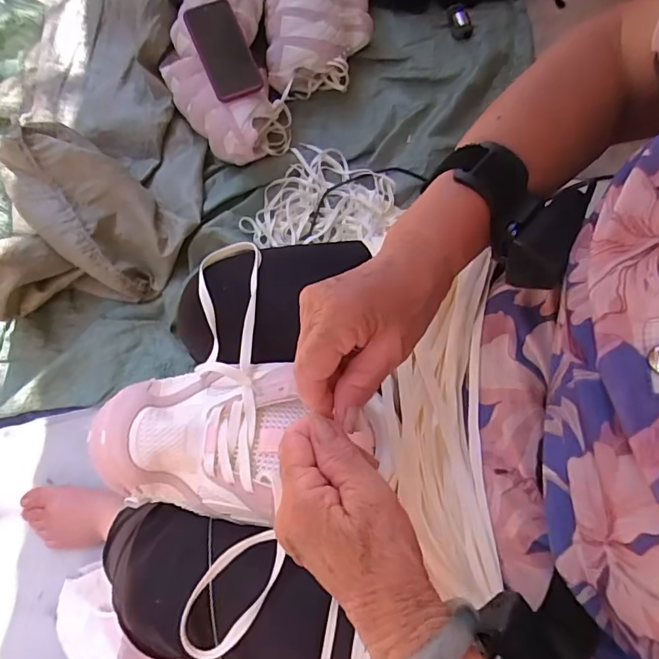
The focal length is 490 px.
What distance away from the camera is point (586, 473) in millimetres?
239

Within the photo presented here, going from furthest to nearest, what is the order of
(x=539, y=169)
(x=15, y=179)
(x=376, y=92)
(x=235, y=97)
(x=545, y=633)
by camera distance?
(x=376, y=92)
(x=235, y=97)
(x=15, y=179)
(x=539, y=169)
(x=545, y=633)

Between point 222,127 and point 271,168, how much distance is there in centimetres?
11.0

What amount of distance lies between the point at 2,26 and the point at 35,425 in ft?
2.662

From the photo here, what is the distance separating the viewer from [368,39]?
0.955 metres

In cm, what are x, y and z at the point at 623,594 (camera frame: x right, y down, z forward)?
(12.3, 11.0, 21.8)

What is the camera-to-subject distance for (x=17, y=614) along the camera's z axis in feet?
2.261

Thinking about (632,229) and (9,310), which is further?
(9,310)

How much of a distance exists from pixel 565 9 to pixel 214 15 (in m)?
0.729

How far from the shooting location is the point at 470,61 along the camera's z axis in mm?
932

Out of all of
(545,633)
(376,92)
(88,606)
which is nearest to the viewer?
(545,633)

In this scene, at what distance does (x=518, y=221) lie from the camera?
0.295 metres

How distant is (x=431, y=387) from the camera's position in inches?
14.20

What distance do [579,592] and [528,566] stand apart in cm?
4.1

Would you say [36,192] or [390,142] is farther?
[390,142]

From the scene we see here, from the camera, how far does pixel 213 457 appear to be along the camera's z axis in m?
0.355

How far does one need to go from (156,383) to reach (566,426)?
291 mm

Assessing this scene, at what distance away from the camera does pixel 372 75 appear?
95.8cm

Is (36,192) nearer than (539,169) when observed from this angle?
No

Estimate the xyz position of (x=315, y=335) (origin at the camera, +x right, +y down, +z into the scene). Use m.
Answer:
(-0.008, 0.003, 0.258)

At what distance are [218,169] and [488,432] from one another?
29.33 inches

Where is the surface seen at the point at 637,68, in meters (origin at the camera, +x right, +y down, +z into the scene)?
(0.179, -0.152, 0.281)

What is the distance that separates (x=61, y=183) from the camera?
0.729m
